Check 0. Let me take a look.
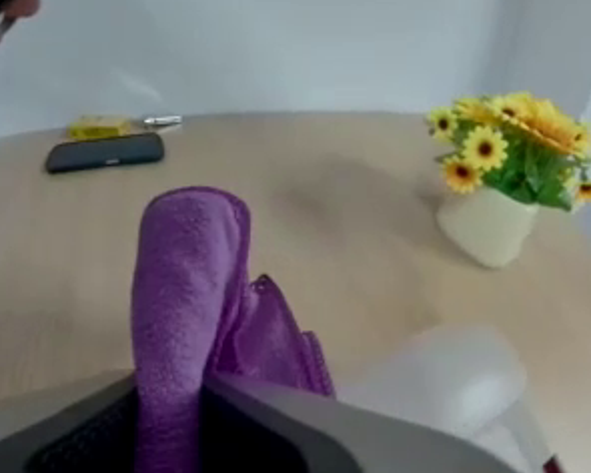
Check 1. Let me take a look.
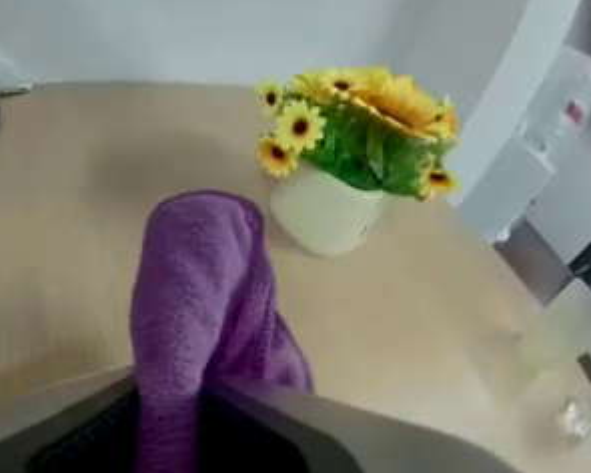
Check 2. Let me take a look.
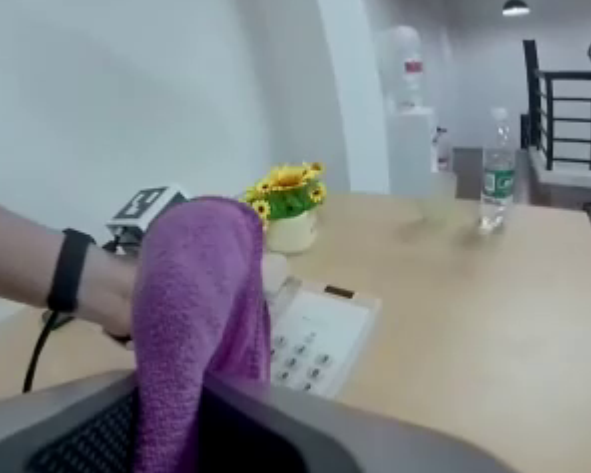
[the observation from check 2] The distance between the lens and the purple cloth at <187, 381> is 9 centimetres.
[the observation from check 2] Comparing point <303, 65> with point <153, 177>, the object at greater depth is point <303, 65>.
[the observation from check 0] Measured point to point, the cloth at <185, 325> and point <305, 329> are 15 centimetres apart.
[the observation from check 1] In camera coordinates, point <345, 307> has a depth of 29 centimetres.
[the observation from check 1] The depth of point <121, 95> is 40 centimetres.
